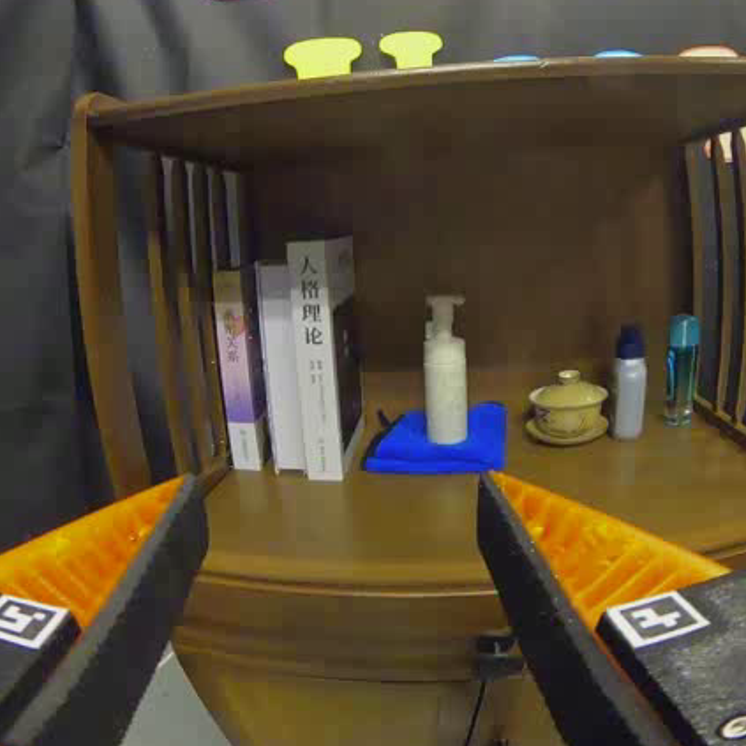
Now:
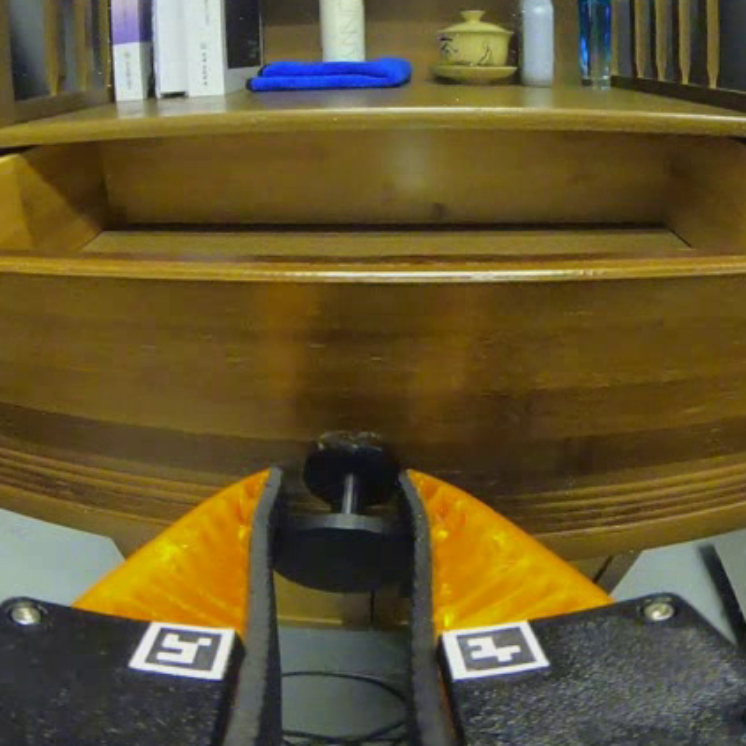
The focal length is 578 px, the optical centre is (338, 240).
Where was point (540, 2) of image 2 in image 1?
[634, 366]
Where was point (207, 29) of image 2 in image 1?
[324, 425]
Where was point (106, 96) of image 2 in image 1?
[226, 466]
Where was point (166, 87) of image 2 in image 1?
[284, 465]
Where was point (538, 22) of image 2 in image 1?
[631, 386]
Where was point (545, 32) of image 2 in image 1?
[637, 395]
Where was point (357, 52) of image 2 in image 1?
[461, 425]
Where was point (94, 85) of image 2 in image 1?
[214, 455]
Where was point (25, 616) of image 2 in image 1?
on the gripper
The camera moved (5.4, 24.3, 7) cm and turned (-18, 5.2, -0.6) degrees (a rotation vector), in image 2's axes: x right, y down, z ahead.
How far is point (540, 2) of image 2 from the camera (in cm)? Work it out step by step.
In image 1: (634, 366)
Lens distortion: too large to triangulate
Depth ~ 49.0 cm
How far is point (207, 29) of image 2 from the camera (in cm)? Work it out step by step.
In image 1: (324, 425)
Lens distortion: too large to triangulate
Depth ~ 47.3 cm
